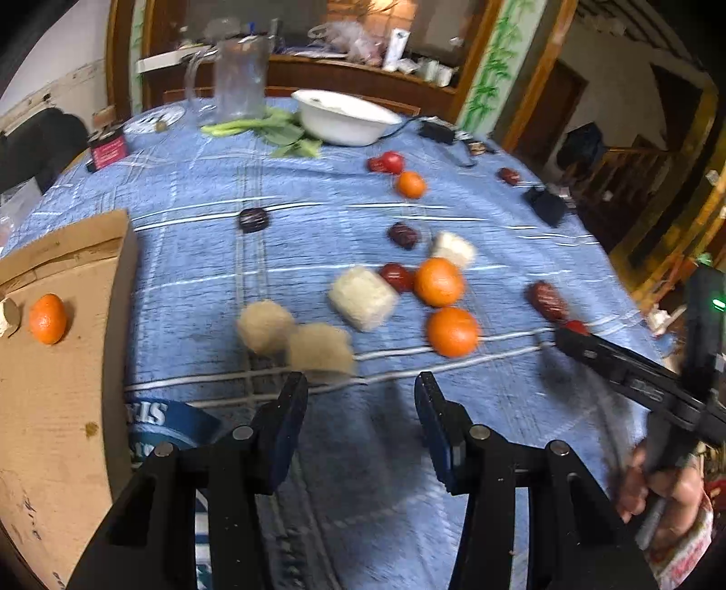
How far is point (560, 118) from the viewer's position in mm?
2828

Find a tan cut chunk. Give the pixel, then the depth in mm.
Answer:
(320, 348), 128 mm

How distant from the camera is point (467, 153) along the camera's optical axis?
457 millimetres

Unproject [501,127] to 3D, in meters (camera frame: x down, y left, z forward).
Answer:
(-0.709, -0.555, 0.840)

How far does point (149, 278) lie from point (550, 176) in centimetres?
495.2

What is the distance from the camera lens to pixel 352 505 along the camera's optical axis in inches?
4.25

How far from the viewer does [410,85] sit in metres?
0.68

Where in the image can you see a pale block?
[363,297]

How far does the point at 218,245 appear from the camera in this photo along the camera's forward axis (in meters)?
0.19

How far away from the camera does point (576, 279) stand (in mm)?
262

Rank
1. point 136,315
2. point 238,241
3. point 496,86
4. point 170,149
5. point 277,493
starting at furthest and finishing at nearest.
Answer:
point 496,86, point 170,149, point 238,241, point 136,315, point 277,493

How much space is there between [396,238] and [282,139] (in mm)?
223

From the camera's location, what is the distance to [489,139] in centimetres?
93.0

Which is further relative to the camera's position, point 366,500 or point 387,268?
point 387,268

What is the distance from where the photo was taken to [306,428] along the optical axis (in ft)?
0.42

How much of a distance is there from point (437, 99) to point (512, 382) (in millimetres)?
938

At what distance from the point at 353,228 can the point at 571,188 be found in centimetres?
336.7

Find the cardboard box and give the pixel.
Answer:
(68, 395)

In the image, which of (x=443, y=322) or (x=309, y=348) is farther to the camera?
(x=443, y=322)

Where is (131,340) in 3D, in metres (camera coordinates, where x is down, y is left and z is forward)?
(0.021, 0.140, 0.126)
